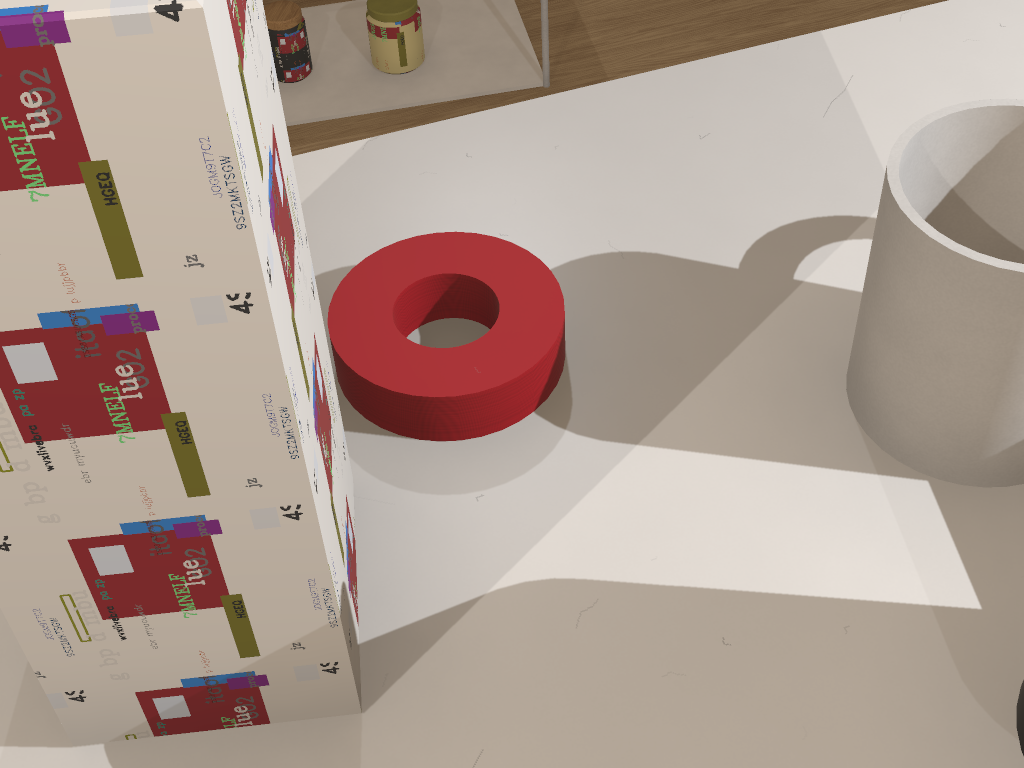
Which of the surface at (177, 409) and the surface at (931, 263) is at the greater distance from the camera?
surface at (931, 263)
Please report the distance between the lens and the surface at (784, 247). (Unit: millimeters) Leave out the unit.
466
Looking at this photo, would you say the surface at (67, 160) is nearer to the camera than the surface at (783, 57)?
Yes
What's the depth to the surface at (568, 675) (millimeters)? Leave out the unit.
359
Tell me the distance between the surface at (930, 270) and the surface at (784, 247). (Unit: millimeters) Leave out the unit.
114
